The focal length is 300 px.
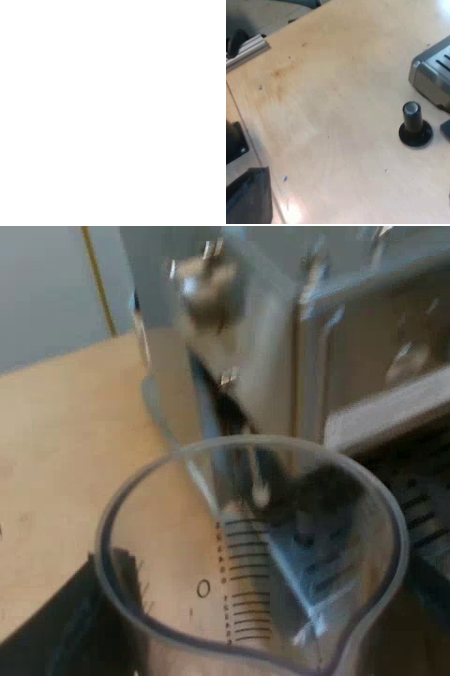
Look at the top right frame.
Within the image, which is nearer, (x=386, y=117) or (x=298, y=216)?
(x=298, y=216)

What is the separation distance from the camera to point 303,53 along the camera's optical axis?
65.0 cm

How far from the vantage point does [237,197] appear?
85 mm

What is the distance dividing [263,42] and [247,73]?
83mm

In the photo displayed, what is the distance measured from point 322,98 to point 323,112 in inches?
1.35

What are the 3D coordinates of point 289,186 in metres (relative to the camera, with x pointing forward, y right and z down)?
(0.457, -0.072, 0.111)

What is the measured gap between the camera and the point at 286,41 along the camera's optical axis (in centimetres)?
69.4

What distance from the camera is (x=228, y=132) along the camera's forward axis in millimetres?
511

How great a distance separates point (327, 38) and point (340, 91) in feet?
0.547

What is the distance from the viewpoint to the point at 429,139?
42.7 centimetres

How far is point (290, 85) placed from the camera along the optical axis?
59.8cm

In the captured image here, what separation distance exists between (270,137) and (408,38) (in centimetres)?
32.1

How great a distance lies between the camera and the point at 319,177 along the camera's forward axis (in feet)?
1.479

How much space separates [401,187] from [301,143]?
0.601ft

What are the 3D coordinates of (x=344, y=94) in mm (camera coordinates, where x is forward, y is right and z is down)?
(541, 11, -31)

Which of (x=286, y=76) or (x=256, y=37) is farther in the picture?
(x=256, y=37)

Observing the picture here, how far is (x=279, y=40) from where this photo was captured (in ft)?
2.312

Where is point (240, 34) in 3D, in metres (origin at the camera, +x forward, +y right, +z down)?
(0.718, -0.225, -0.179)

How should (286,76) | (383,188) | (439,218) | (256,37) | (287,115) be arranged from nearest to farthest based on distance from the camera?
(439,218) → (383,188) → (287,115) → (286,76) → (256,37)

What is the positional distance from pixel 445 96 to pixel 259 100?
34.9 centimetres

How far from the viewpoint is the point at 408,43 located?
0.578m

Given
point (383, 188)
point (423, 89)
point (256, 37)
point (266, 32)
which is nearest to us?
point (383, 188)

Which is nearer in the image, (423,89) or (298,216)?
(298,216)
